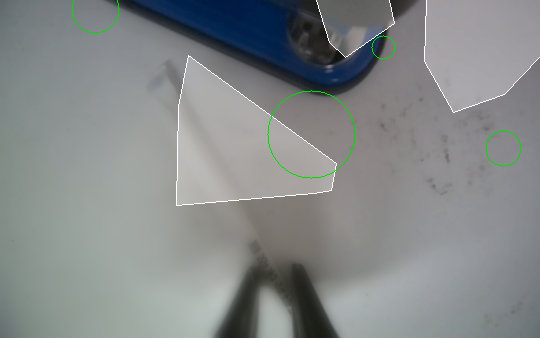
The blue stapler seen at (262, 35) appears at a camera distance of 6.7cm.
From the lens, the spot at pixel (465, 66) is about 7.4cm away.
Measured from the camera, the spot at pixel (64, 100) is 7.6cm away.
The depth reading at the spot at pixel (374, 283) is 8.6cm.
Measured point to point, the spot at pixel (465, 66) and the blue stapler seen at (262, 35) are 8.0cm apart.
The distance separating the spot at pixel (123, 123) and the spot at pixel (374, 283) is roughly 12.6cm.
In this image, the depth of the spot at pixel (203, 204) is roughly 8.2cm.
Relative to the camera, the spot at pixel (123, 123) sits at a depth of 7.7cm.
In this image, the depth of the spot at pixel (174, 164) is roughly 8.0cm.
